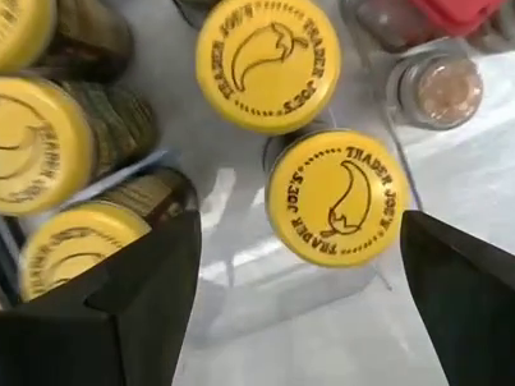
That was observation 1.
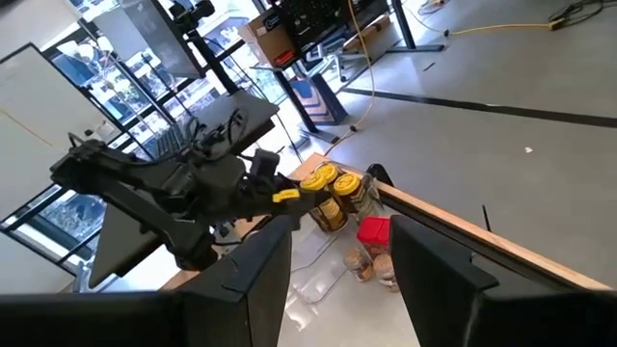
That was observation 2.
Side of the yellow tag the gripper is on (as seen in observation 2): right
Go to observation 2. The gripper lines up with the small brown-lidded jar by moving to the right.
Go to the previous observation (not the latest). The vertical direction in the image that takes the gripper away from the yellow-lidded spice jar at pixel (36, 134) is down.
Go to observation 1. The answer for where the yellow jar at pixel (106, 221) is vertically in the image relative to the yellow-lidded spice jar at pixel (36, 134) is down.
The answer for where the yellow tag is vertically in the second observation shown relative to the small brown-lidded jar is up.
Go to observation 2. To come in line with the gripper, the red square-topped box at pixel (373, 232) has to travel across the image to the left.
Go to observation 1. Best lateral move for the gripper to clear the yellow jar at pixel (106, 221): right.
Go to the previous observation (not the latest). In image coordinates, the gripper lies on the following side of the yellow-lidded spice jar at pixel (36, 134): right.
